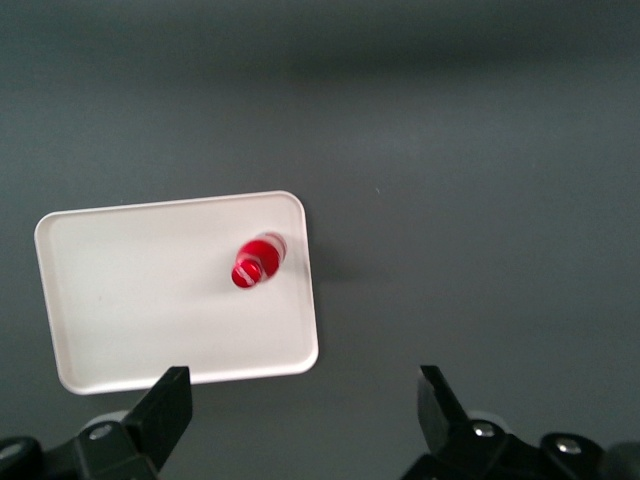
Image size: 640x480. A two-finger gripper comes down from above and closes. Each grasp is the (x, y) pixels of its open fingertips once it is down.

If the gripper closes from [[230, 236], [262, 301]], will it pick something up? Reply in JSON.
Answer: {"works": true}

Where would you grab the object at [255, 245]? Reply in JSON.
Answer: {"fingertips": [[251, 231], [266, 300]]}

